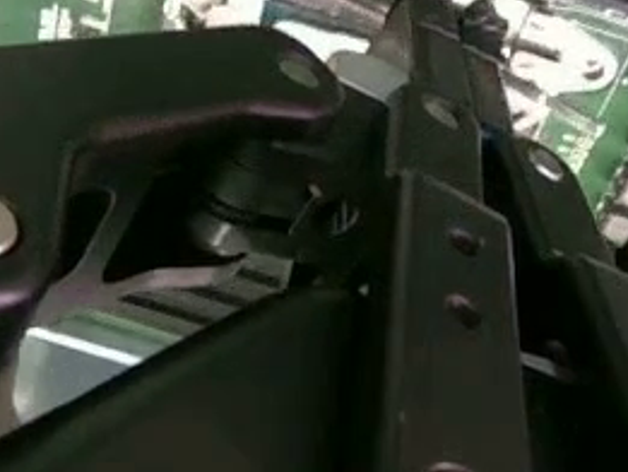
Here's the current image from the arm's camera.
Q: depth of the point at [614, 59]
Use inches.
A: About 7.5 inches
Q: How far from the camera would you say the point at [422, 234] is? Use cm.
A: About 8.9 centimetres
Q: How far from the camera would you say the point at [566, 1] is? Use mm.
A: About 185 millimetres
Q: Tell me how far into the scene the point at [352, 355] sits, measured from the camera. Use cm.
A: About 8.3 centimetres
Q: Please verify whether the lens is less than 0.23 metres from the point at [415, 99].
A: Yep
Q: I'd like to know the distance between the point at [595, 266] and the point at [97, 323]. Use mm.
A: About 188 millimetres
